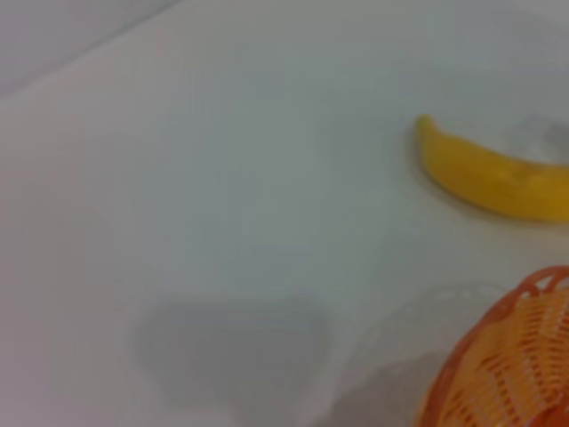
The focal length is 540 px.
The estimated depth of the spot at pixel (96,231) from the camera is 14 in.
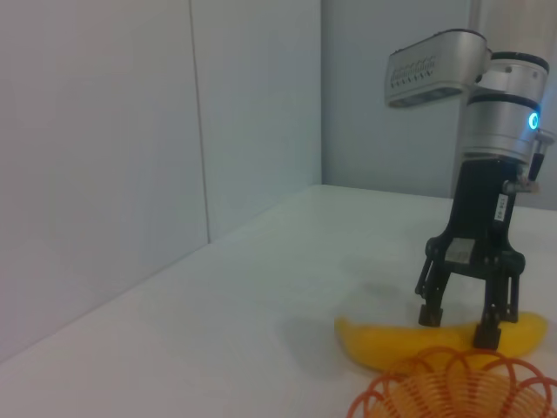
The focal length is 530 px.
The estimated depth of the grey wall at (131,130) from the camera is 22 in.
